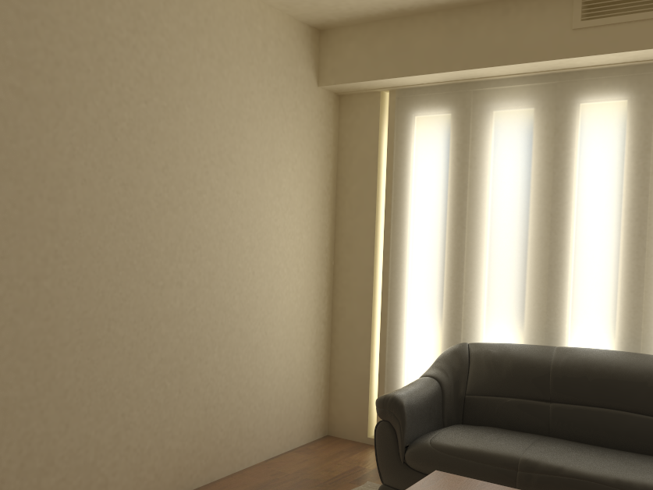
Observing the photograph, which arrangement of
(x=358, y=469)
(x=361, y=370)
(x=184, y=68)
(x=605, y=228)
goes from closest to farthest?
(x=184, y=68) < (x=605, y=228) < (x=358, y=469) < (x=361, y=370)

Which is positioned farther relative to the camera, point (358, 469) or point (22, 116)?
point (358, 469)

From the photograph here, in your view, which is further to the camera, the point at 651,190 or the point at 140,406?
the point at 651,190

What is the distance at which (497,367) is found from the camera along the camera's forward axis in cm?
418

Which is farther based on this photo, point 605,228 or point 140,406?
point 605,228

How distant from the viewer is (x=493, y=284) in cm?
460

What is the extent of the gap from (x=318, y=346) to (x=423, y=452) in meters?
1.58

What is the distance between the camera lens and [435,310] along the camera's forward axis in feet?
15.8

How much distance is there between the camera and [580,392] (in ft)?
12.8

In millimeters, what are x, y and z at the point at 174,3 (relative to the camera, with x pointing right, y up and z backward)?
(-831, 1317, -3786)

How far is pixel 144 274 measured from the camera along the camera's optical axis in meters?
3.66

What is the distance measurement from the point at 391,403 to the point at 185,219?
5.09ft

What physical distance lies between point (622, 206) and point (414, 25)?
68.7 inches

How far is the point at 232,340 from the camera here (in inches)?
169

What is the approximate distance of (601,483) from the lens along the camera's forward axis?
325 cm

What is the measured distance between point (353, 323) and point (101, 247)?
228cm

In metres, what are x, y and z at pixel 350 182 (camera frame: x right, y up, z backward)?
(0.18, 0.47, -5.21)

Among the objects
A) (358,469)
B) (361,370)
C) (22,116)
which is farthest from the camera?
(361,370)

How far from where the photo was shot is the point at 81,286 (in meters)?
3.31

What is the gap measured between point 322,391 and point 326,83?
2270 millimetres

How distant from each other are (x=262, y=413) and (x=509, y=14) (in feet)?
9.73

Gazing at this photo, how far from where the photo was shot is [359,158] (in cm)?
517

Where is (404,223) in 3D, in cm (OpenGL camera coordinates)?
(55, 15, -495)
